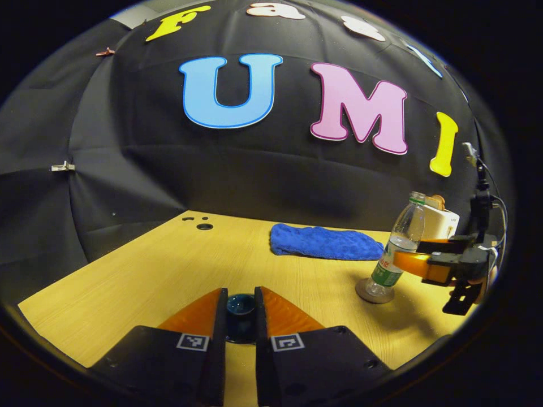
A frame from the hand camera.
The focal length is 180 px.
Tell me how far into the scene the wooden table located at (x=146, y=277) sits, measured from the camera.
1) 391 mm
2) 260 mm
2
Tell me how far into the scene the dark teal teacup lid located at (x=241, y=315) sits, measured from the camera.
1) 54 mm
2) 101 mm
2
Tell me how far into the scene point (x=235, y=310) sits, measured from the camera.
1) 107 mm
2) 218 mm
1
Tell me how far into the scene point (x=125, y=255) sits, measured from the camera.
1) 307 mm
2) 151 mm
1
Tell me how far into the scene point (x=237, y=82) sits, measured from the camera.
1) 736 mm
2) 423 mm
2
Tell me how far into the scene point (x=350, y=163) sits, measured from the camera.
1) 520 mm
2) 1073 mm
1
